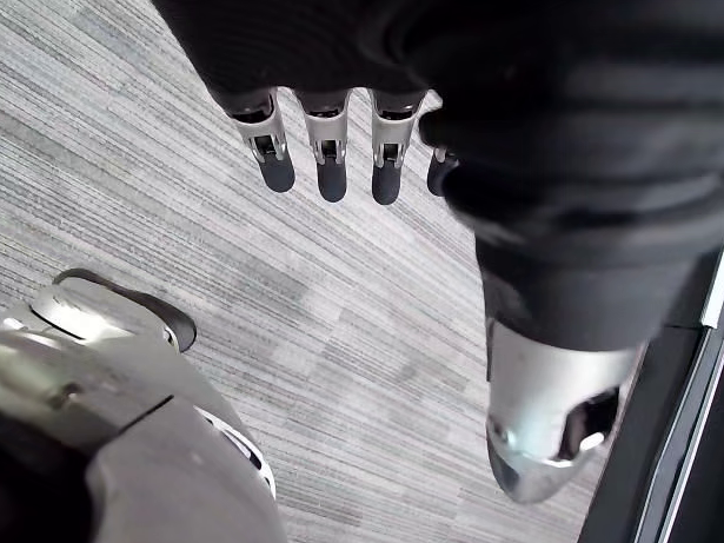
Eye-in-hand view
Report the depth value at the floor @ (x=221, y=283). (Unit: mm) approx. 612 millimeters
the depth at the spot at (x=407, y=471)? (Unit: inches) approx. 30.5 inches
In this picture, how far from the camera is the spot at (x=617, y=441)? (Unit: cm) approx. 96.6 centimeters
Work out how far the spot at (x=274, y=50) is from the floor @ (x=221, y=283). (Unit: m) approx. 0.579 meters
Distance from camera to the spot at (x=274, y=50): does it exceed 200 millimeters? no
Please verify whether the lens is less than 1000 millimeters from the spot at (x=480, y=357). yes
